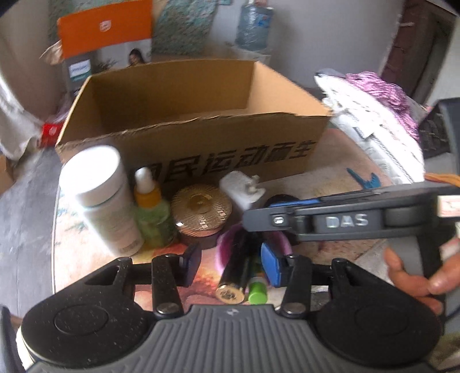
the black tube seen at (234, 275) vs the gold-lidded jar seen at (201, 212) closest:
black tube
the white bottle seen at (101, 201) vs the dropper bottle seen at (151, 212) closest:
white bottle
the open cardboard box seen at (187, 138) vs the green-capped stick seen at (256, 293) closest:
green-capped stick
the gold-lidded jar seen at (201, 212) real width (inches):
2.3
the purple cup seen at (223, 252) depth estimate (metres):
0.196
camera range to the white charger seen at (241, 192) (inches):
8.5
